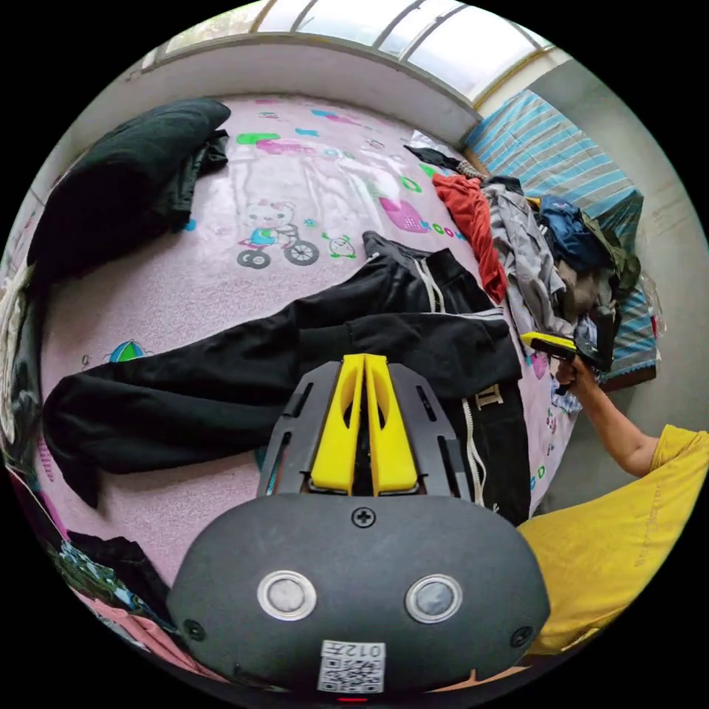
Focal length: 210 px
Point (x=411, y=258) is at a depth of 15.2 inches.
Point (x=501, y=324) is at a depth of 15.8 inches.
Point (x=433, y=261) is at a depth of 15.4 inches.
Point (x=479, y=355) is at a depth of 14.0 inches.
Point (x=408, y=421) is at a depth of 3.2 inches.
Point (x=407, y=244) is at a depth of 16.5 inches.
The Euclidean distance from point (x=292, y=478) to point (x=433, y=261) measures 17.7 inches.
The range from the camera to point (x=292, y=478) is 2.4 inches.
